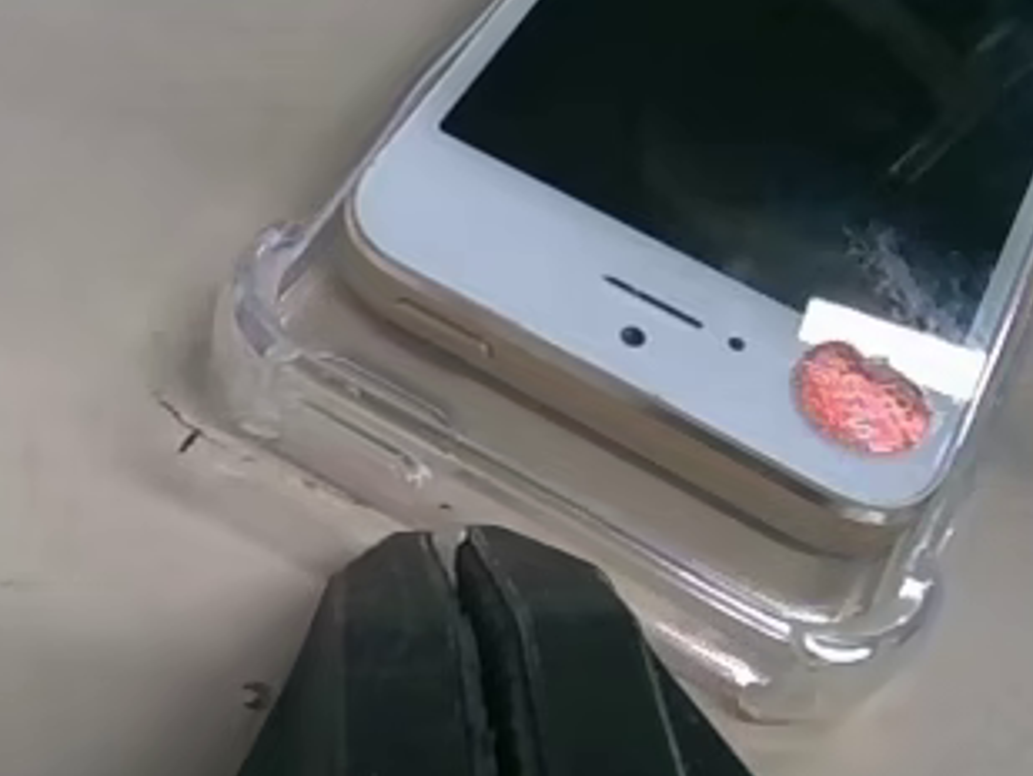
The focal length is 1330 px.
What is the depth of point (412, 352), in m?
0.106
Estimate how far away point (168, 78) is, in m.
0.126
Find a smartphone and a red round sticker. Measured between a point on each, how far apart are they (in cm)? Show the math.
Smartphone: at (730, 182), depth ≈ 11.7 cm
Red round sticker: at (857, 399), depth ≈ 10.7 cm
Gap across the image ≈ 2.2 cm
Depth gap = 11.7 − 10.7 = 1.0 cm
Total distance = √(gap across the image² + depth gap²) = √(2.2² + 1.0²) = 2.4 cm
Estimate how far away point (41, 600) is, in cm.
9.7
